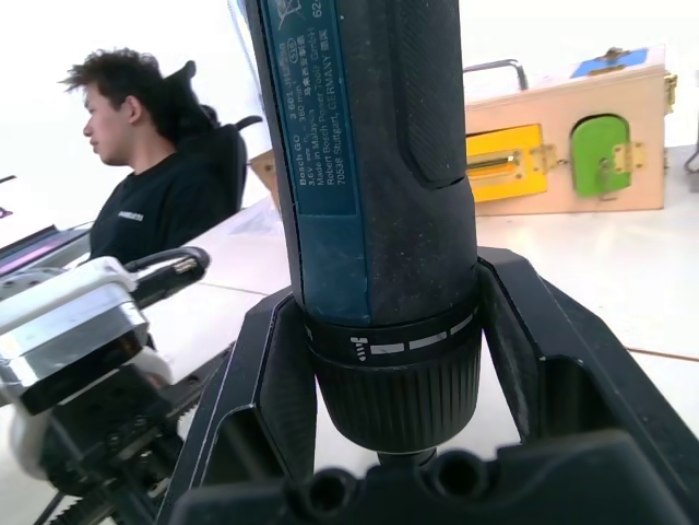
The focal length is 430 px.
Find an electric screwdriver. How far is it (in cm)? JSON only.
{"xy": [360, 76], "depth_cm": 6.3}
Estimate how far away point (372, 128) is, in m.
0.065
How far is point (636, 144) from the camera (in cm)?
38.1
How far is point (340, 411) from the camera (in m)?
0.087
